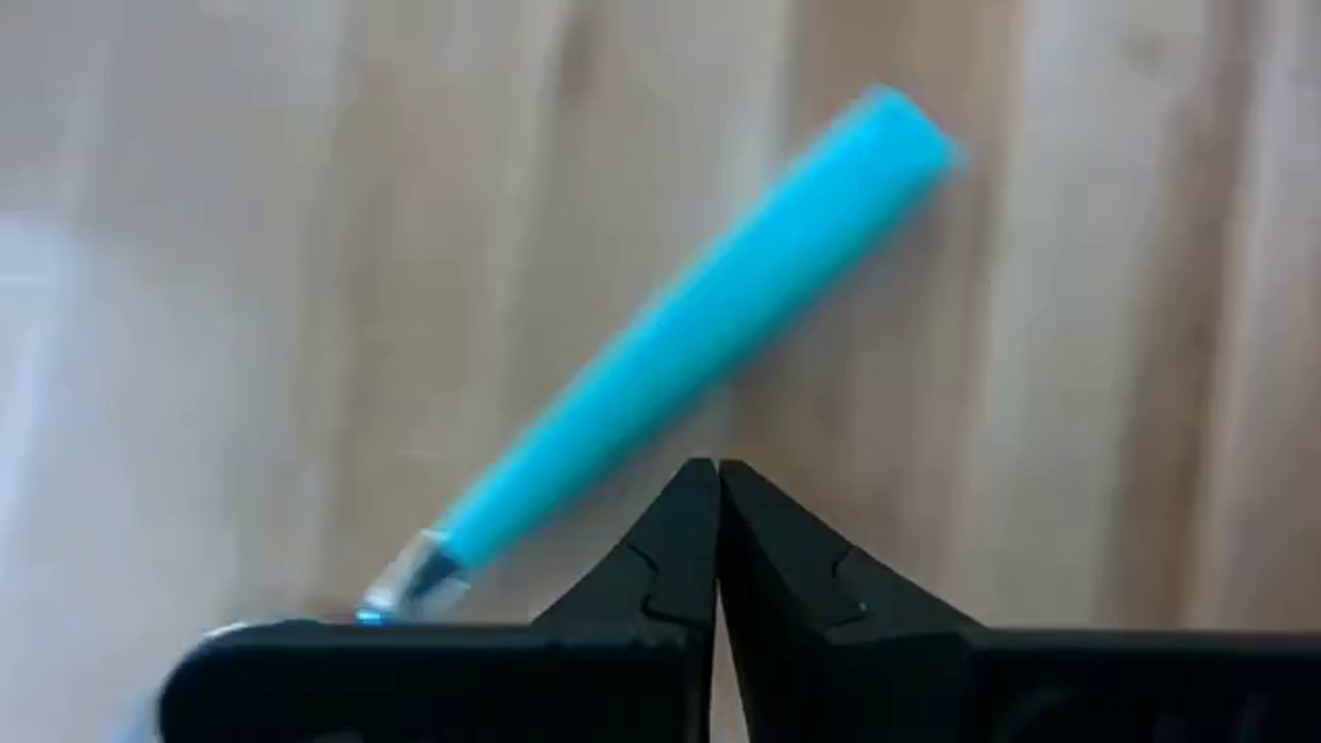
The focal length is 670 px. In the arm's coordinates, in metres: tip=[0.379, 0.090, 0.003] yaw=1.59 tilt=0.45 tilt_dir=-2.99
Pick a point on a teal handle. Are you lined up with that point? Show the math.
Teal handle: at (702, 310)
Spot straight below the gripper: (726, 488)
Error right in the image ≈ -0.003 m
Error up in the image ≈ 0.032 m
Image right, in the arm's axes = (cos(yaw), sin(yaw)) = (cos(1.59), sin(1.59)) = (-0.019, 1.000)
Image up, in the arm's axes = (-sin(yaw), cos(yaw)) = (-1.000, -0.019)
Move = error right × image right + error up × image up = -0.003 × (-0.019, 1.000) + 0.032 × (-1.000, -0.019) = (-0.032, -0.004) m
Goal = tip + move = (0.379, 0.090) + (-0.032, -0.004) = (0.347, 0.086) m
Distance to move = √((-0.032)² + (-0.004)²) = 0.032 m
Lined up (within 0.02 m)? 0.032 ≥ 0.02, so no
